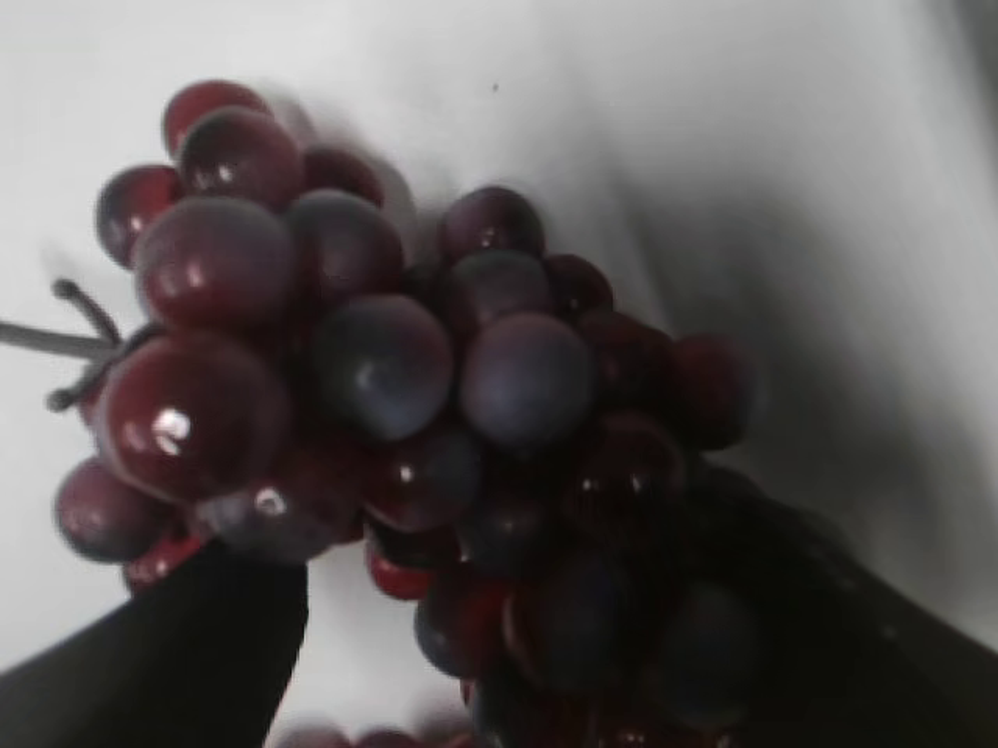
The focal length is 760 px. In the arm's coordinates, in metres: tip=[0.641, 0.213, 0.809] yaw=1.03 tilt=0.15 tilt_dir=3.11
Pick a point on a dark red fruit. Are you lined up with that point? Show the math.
Dark red fruit: at (237, 155)
Going straight down, the gripper lands at: (517, 558)
Error right in the image ≈ -0.042 m
Error up in the image ≈ 0.061 m
Image right, in the arm's axes = (cos(yaw), sin(yaw)) = (cos(1.03), sin(1.03)) = (0.515, 0.857)
Image up, in the arm's axes = (-sin(yaw), cos(yaw)) = (-0.857, 0.515)
Move = error right × image right + error up × image up = -0.042 × (0.515, 0.857) + 0.061 × (-0.857, 0.515) = (-0.074, -0.005) m
New position = tip + move = (0.641, 0.213) + (-0.074, -0.005) = (0.567, 0.208) m
Distance to move = √((-0.074)² + (-0.005)²) = 0.074 m
Lined up (within 0.02 m)? 0.074 ≥ 0.02, so no
